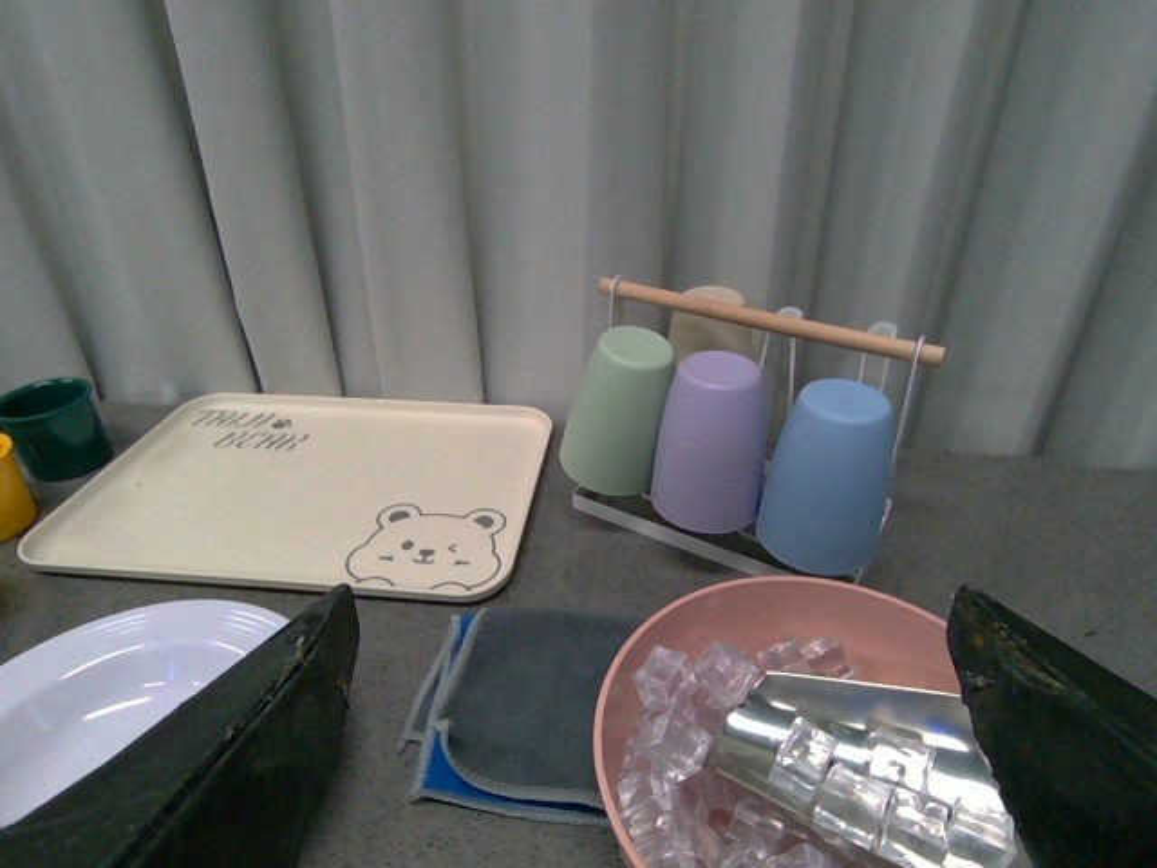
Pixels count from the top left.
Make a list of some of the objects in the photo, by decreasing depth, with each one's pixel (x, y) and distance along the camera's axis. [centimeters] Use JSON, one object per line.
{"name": "dark green cup", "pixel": [55, 425], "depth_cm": 61.8}
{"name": "cream bear tray", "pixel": [413, 500], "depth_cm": 60.1}
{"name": "yellow cup", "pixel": [17, 503], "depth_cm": 56.7}
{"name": "cup drying rack", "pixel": [740, 550], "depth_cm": 52.8}
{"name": "green plastic cup", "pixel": [610, 436], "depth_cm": 50.3}
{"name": "purple plastic cup", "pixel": [713, 436], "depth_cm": 45.1}
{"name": "blue plastic cup", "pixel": [827, 485], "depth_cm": 42.1}
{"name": "white plate", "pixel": [75, 700], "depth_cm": 40.8}
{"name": "folded dark cloth", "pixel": [501, 718], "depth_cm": 40.2}
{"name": "pink bowl", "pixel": [886, 639], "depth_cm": 36.7}
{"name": "clear ice cube", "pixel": [787, 655], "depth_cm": 36.6}
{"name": "clear ice cube", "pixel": [823, 655], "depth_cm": 36.4}
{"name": "clear ice cube", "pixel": [664, 671], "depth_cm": 34.8}
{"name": "clear ice cube", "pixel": [727, 671], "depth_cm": 34.7}
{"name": "clear ice cube", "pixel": [677, 745], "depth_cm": 32.1}
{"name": "clear ice cube", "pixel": [801, 762], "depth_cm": 30.2}
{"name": "clear ice cube", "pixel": [897, 756], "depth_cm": 29.9}
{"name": "clear ice cube", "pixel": [852, 805], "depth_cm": 28.7}
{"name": "clear ice cube", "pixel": [913, 827], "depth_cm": 27.5}

